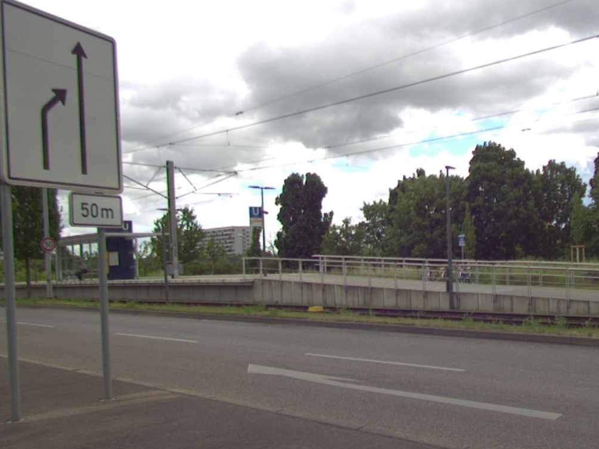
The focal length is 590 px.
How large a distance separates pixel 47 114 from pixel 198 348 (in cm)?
599

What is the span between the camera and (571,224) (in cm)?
4146

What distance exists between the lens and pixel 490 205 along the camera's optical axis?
43.1m

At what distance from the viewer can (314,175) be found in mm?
60782

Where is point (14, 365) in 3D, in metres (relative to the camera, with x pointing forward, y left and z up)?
(8.69, 3.90, -1.92)

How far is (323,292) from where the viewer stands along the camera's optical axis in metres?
23.4

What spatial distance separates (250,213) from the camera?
93.1ft

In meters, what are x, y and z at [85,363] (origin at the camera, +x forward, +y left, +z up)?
(9.67, 3.30, -2.13)

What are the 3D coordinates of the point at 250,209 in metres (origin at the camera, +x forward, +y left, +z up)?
(28.48, 2.20, 0.67)

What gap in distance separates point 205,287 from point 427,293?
12.5 m

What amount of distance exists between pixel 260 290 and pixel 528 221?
1011 inches

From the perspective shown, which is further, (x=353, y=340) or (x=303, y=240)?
(x=303, y=240)

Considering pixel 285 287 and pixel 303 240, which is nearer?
pixel 285 287

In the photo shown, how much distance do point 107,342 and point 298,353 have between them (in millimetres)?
4493

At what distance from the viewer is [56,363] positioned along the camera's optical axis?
380 inches

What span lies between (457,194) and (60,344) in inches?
1515

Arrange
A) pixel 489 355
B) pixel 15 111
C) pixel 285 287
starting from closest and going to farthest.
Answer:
pixel 15 111, pixel 489 355, pixel 285 287

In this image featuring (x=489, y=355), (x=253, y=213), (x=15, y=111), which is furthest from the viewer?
(x=253, y=213)

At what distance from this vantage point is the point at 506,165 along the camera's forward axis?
45563mm

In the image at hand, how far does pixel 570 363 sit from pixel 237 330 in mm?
7953

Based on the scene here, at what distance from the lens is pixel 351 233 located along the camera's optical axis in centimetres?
4473

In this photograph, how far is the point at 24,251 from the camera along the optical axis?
2907 centimetres

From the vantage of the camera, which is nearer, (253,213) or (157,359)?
(157,359)
